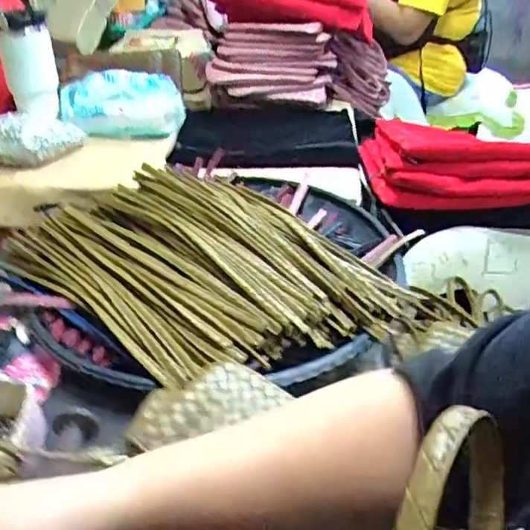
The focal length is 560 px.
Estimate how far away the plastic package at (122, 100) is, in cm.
103.6
